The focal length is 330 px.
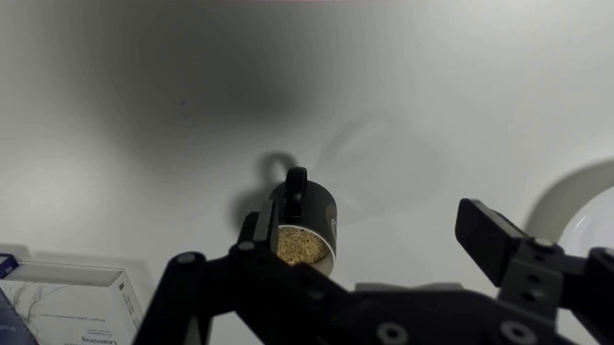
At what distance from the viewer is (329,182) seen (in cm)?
38.5

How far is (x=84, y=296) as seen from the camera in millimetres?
493

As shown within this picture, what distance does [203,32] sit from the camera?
0.324 m

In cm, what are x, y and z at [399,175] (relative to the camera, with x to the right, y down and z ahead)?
(11.0, 0.4, 36.9)

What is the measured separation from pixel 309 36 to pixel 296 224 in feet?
0.591

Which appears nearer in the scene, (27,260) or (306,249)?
(306,249)

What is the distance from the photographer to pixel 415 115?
334mm

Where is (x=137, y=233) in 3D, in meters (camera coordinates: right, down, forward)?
(-0.233, 0.087, 0.467)

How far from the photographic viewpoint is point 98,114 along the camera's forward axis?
1.258 feet

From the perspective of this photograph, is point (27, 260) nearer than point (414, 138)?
No

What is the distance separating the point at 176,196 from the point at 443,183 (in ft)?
1.073

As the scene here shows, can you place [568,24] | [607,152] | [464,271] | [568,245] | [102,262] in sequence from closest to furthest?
[568,24] → [607,152] → [568,245] → [464,271] → [102,262]

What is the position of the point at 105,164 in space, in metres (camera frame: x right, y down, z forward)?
(-0.250, -0.010, 0.418)

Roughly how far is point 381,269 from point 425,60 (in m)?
0.268

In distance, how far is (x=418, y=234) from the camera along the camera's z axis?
404mm

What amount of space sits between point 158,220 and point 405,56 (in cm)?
37.1

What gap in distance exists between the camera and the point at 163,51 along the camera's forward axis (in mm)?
338

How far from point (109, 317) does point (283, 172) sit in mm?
378

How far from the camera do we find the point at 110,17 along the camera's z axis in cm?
33.0

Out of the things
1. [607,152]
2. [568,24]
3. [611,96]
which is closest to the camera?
[568,24]

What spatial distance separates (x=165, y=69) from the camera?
1.139ft

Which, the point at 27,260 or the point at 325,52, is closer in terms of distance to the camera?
the point at 325,52

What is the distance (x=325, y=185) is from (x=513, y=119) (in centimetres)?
20.3
